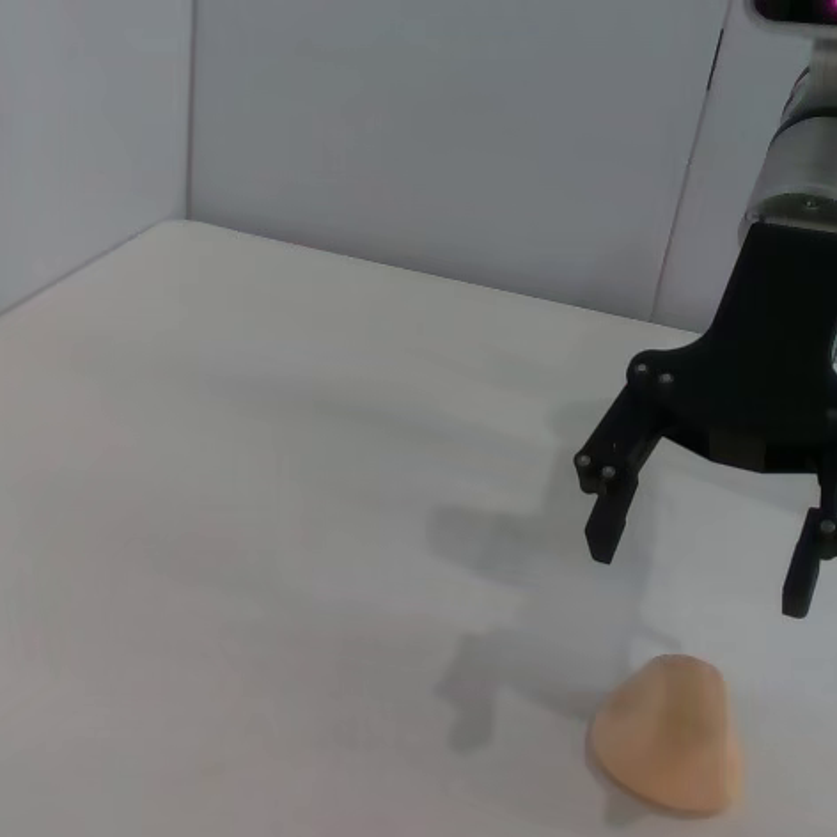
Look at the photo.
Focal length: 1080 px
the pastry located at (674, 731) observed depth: 417 mm
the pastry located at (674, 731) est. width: 58 mm
